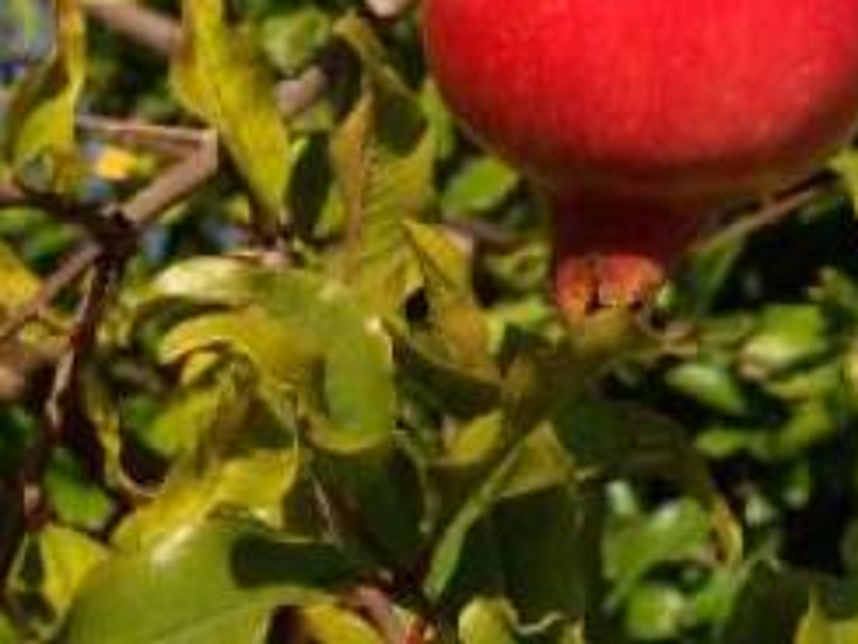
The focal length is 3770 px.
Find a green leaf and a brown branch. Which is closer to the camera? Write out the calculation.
Green leaf: at (292, 344), depth ≈ 55.8 cm
Brown branch: at (187, 169), depth ≈ 67.8 cm
Compare the depths: 55.8 < 67.8
Answer: green leaf
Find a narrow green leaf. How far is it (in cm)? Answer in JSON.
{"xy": [232, 96], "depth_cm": 63.6}
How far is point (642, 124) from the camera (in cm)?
53.6
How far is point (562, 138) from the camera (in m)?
0.543
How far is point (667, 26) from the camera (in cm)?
53.5
